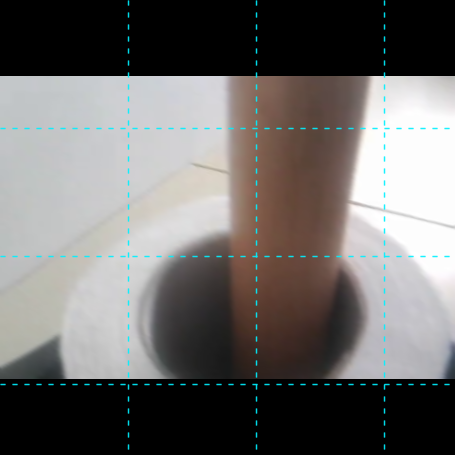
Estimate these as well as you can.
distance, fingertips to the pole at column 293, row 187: 3 inches
